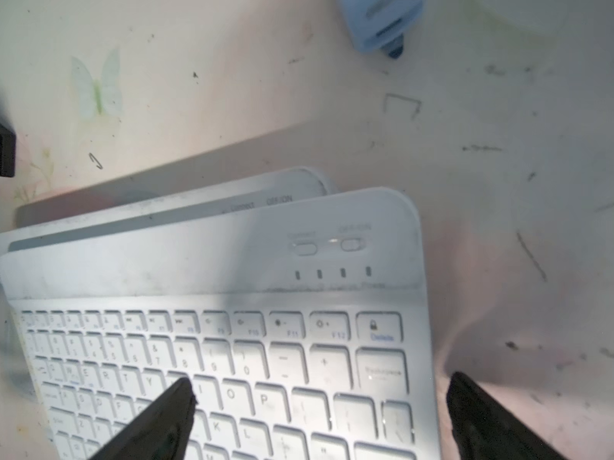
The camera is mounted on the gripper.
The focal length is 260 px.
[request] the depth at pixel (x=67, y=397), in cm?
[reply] 16.1 centimeters
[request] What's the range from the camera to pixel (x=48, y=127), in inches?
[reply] 6.8 inches
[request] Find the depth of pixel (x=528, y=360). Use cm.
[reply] 8.7 centimeters
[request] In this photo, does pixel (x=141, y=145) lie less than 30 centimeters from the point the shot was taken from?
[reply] yep
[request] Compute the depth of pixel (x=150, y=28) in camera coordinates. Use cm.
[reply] 13.2 centimeters
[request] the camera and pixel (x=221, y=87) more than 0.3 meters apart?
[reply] nope
